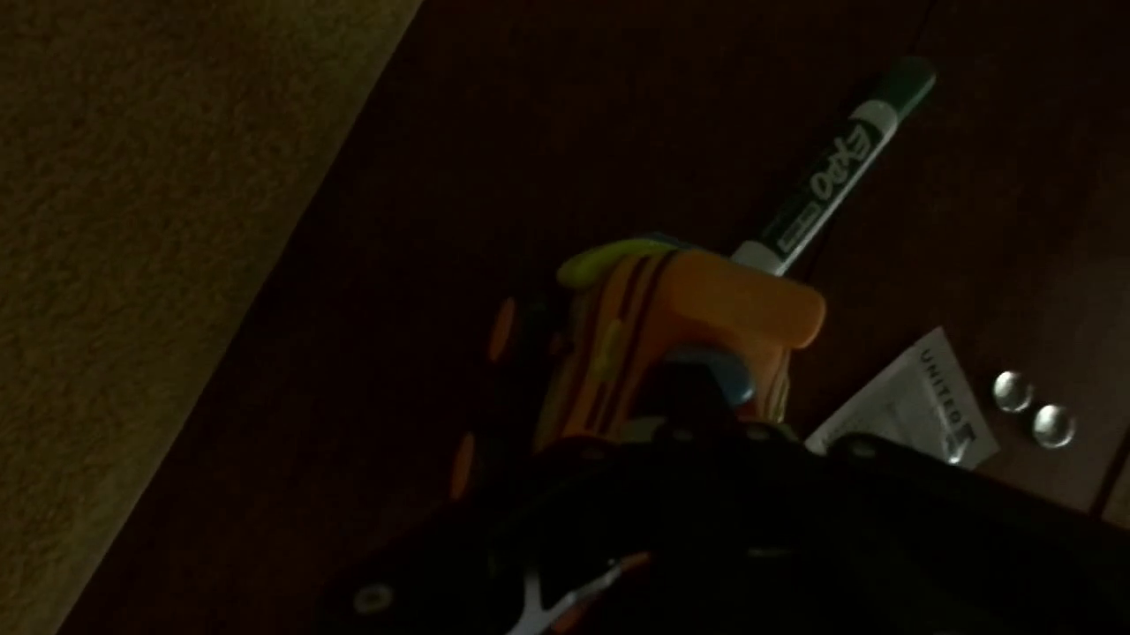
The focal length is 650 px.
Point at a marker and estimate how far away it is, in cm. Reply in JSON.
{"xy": [806, 210], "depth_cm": 23.3}
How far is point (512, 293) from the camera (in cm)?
20.9
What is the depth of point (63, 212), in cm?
16.5
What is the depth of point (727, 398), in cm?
15.9
